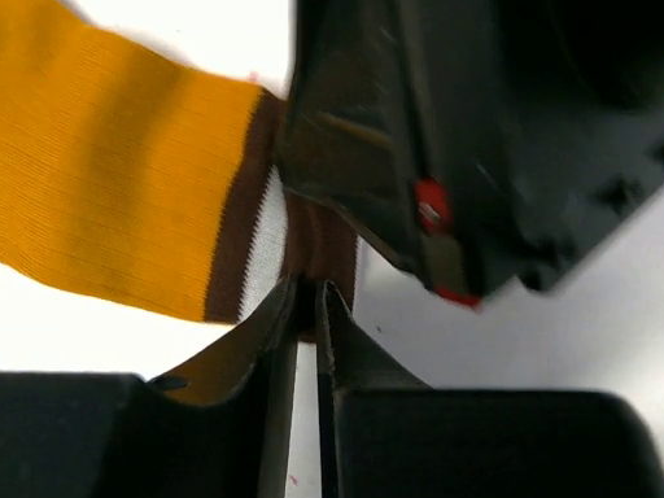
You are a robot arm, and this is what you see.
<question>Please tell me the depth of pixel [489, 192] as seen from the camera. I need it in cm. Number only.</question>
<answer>6.0</answer>
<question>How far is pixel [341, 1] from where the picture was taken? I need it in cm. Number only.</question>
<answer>9.4</answer>
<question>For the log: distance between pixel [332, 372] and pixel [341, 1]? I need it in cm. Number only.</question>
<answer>6.7</answer>
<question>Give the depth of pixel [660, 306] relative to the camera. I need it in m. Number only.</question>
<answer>0.170</answer>
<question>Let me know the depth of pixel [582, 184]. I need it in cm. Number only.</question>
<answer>6.4</answer>
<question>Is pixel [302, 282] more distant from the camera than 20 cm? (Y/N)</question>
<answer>N.</answer>
